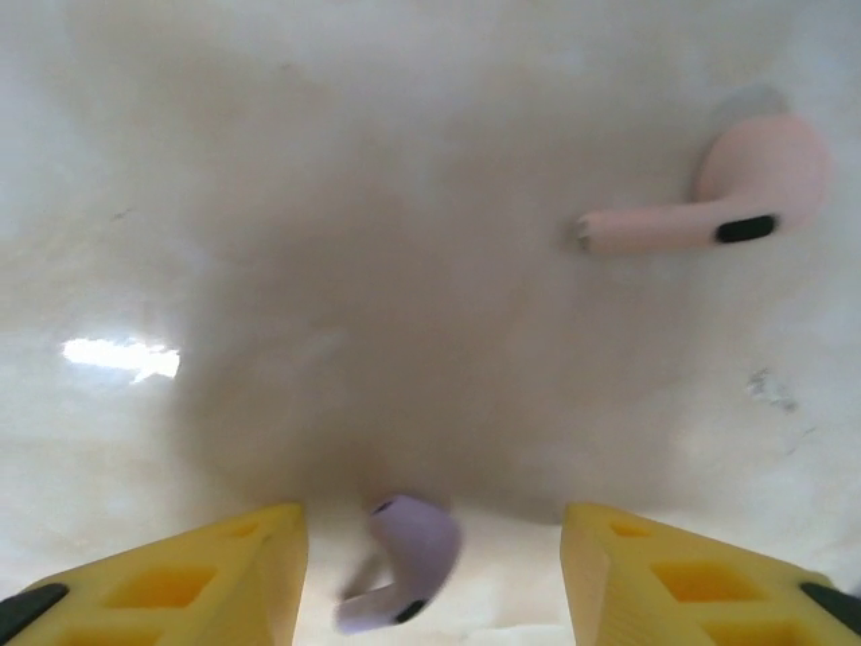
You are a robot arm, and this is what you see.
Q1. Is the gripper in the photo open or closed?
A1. The gripper is open.

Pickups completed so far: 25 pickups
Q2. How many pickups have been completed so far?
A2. 25 pickups

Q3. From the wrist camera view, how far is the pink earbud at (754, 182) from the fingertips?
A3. 7.3 cm

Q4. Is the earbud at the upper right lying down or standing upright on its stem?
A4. Lying down

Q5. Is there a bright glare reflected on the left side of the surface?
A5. Yes

